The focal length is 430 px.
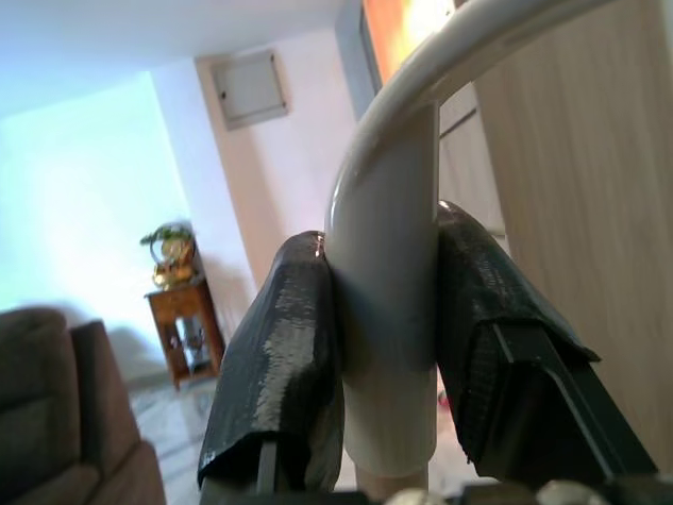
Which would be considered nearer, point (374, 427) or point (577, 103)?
point (374, 427)

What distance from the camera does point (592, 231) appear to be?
97.1 centimetres

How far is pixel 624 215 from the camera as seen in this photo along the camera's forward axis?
0.96 m

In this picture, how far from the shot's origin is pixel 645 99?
0.93m

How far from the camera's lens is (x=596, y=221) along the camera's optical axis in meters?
0.97

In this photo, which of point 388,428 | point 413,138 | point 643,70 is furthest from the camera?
point 643,70

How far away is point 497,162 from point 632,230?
33.7cm

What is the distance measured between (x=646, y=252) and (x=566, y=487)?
1.12 meters

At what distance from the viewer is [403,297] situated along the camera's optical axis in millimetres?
76

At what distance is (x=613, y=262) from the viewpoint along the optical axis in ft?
3.21

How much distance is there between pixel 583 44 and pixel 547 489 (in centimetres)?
112.1

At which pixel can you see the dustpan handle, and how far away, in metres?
[390, 317], 0.077 metres

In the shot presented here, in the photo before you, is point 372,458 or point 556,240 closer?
point 372,458

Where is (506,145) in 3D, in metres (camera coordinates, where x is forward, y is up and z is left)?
(0.967, 0.242, -0.383)

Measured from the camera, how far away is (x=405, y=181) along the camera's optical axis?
2.67 inches

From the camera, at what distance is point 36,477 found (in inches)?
34.77

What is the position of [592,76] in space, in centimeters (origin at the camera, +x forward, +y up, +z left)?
(94.1, 38.8, -56.3)
